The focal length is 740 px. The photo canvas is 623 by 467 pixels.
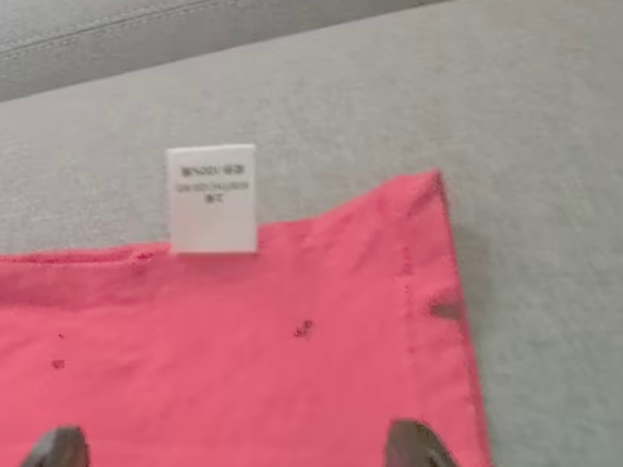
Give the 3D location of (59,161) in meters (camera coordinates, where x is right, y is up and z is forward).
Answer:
(-0.105, 0.030, 0.312)

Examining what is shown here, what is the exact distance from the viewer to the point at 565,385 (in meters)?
0.186

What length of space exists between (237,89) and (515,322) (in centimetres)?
17.9

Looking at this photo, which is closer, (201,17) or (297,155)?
(297,155)

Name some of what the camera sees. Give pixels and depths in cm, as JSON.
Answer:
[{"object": "white label", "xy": [213, 198], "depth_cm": 22.8}, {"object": "jersey", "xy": [192, 449], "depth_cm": 18.0}]

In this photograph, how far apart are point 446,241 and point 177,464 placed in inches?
3.89

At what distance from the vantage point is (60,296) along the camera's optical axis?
0.224 meters

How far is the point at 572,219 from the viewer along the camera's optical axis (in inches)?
9.05

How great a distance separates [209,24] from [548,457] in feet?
1.390

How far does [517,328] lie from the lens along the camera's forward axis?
0.202 m

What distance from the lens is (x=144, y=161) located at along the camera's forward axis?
0.296 meters

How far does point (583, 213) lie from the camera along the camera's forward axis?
9.10 inches

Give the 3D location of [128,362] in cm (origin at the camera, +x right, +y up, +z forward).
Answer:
(-5.2, -3.6, 20.5)

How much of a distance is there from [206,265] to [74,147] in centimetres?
12.2

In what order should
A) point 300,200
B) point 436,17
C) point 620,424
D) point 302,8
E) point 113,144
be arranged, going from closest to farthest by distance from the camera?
point 620,424 < point 300,200 < point 113,144 < point 436,17 < point 302,8

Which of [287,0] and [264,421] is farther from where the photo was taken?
[287,0]

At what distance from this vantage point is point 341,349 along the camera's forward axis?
199 millimetres

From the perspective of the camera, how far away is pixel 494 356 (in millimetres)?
195
